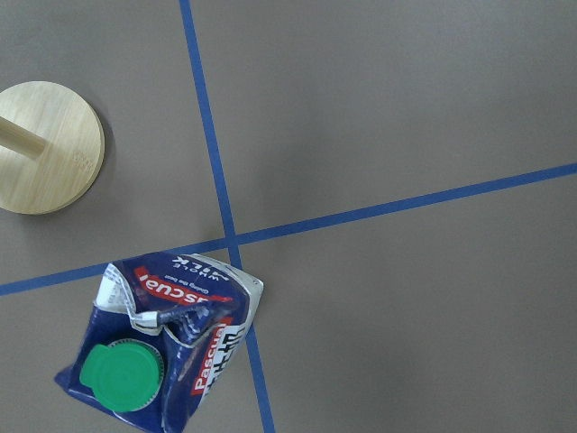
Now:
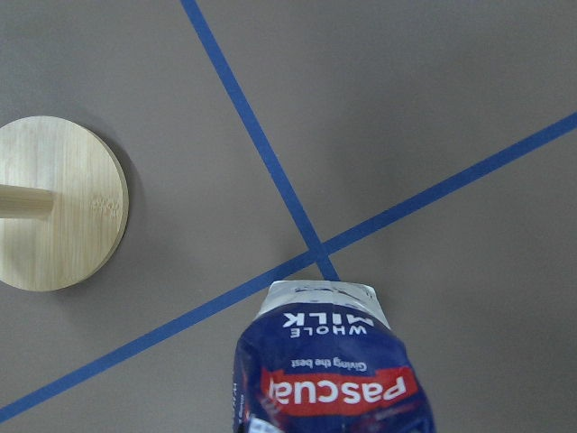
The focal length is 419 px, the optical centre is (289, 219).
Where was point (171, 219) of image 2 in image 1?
[129, 187]
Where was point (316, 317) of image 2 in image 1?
[195, 265]
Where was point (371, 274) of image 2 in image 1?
[264, 269]
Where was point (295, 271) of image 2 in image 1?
[210, 250]
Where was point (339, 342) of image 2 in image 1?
[199, 278]
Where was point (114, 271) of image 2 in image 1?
[74, 214]
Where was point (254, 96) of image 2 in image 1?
[218, 116]
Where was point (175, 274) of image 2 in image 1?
[119, 228]
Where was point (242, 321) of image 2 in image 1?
hidden
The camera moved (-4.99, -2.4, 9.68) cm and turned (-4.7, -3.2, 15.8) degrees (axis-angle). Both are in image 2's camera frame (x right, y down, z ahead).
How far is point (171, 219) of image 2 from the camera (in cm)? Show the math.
Match in image 1: (129, 187)
Lens distortion: small
Without the rotation = (129, 187) rotated by (4.7, 3.2, -15.8) degrees = (147, 195)
Disparity in x = 147 - 171 = -24 px
Pixels from centre = 147 - 289 = -142 px
Depth = (focal length · move right - pixels from centre · move ahead) / disparity = (419 · (-4.99) - (-142) · 9.68) / (-24) = (-2090.81 - (-1374.56)) / (-24) = -716.25 / (-24) = 29.8 cm
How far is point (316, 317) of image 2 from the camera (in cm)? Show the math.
Match in image 1: (195, 265)
Lens distortion: small
Without the rotation = (195, 265) rotated by (4.7, 3.2, -15.8) degrees = (231, 251)
Disparity in x = 231 - 316 = -85 px
Pixels from centre = 231 - 289 = -58 px
Depth = (focal length · move right - pixels from centre · move ahead) / disparity = (419 · (-4.99) - (-58) · 9.68) / (-85) = (-2090.81 - (-561.44)) / (-85) = -1529.37 / (-85) = 18.0 cm
